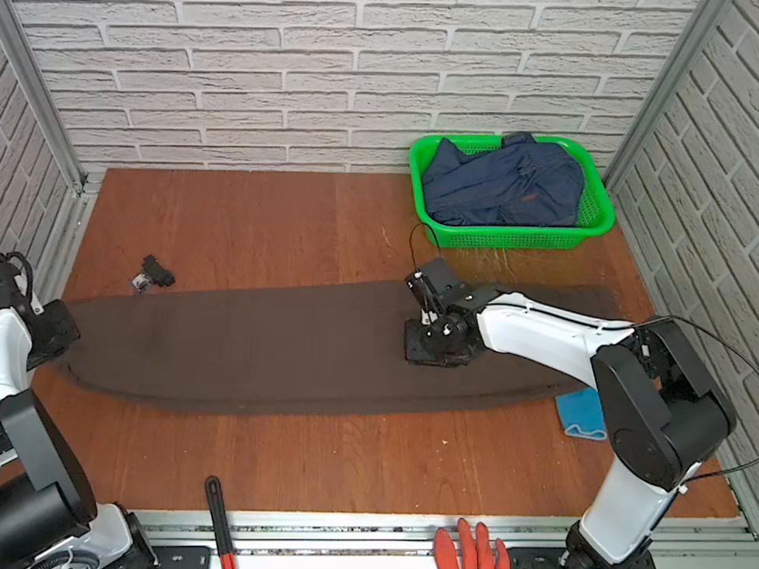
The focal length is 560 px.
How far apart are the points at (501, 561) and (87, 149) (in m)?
1.086
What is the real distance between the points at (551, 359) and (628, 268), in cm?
63.2
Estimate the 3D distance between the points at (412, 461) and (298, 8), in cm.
77.8
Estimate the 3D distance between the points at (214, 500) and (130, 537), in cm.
16.9
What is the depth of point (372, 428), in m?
0.890
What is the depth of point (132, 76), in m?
1.092
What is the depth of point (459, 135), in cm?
119.7
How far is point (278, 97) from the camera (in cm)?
112.4
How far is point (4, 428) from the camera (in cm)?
43.4
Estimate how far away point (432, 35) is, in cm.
102.5
